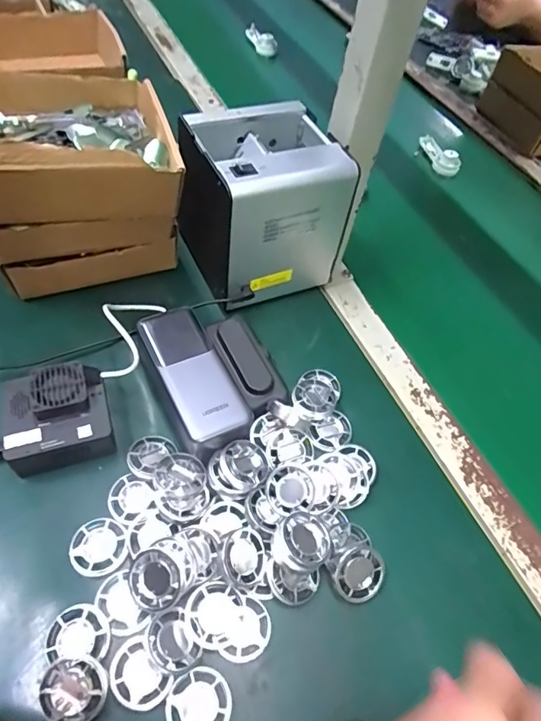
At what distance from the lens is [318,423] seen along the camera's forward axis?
16.70 inches

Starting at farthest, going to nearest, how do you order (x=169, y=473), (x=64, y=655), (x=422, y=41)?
(x=422, y=41) > (x=169, y=473) > (x=64, y=655)

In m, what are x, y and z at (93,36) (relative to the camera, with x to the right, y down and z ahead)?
(-0.235, -0.429, 0.641)

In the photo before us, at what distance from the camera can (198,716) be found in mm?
298

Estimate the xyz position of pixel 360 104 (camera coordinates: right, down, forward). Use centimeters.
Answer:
(7.8, -22.1, 41.8)

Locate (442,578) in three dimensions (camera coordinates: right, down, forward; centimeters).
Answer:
(13.3, 16.9, 37.5)

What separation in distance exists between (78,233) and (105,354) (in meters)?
0.112

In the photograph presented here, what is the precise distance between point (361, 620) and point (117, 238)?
38.0 centimetres

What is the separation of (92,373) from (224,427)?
119 mm

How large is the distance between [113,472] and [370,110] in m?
0.377

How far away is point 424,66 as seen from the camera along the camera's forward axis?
93.5 cm

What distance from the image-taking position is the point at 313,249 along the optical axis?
1.561 ft

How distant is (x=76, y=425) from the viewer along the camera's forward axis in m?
0.373

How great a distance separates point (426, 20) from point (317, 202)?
0.887 meters

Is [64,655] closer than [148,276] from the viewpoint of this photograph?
Yes

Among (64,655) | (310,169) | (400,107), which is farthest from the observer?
(400,107)

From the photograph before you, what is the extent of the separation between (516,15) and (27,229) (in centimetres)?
111.8

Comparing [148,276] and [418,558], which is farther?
[148,276]

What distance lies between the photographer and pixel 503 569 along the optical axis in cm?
38.1

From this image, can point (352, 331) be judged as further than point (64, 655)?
Yes

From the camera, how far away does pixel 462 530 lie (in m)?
0.400

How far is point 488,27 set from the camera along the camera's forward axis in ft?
3.512

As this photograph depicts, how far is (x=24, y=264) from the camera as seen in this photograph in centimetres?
43.5
